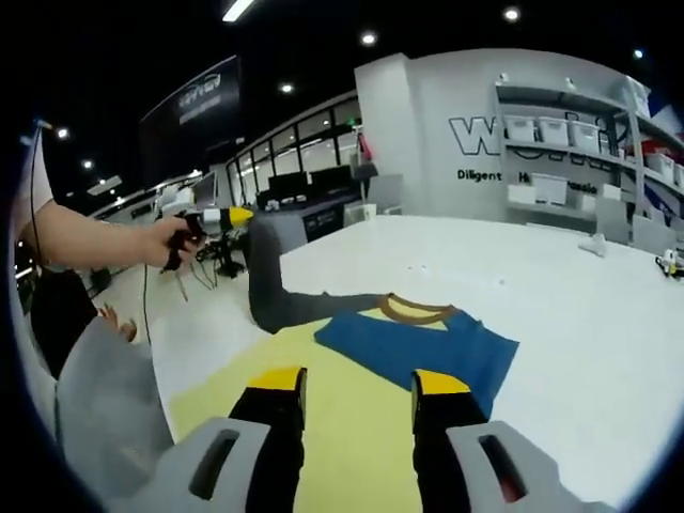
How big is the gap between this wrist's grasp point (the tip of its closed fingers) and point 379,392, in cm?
15.0

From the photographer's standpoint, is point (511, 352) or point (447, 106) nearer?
point (511, 352)

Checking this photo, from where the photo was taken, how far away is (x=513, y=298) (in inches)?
14.18

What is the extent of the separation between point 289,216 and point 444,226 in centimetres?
186.5

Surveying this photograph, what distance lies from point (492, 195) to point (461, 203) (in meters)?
0.401

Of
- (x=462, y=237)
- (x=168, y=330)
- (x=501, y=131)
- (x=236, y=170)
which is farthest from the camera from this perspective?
(x=236, y=170)

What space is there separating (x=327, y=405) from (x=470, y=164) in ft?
8.810

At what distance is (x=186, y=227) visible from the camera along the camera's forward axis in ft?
1.005

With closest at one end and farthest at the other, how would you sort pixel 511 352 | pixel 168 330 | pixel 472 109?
1. pixel 511 352
2. pixel 168 330
3. pixel 472 109

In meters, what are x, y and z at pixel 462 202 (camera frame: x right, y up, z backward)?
(1.261, 0.768, -2.365)

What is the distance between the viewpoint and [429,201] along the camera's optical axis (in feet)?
8.400

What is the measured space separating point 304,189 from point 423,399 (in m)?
3.180

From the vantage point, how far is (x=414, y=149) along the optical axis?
2.245 metres

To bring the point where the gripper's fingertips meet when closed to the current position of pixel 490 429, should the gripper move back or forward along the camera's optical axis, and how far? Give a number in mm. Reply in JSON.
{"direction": "back", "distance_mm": 78}

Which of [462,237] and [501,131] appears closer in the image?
[462,237]

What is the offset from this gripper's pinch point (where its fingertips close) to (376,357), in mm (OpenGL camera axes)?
(20, -69, -170)

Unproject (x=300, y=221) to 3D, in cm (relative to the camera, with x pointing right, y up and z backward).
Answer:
(-55.8, 48.2, -228.0)

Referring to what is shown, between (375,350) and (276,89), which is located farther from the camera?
(276,89)

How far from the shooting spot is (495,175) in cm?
200.7

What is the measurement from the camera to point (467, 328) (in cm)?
31.3

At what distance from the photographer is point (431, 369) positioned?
0.260 m

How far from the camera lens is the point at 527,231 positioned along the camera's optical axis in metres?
0.704

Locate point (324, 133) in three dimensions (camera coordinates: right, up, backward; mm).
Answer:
(-567, 2543, -3696)

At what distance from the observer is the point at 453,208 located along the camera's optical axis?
246.0cm

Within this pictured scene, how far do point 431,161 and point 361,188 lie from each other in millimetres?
926

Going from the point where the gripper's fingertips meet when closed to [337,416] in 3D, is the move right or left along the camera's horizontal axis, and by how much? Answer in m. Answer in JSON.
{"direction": "left", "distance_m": 0.031}

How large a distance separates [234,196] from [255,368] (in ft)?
22.148
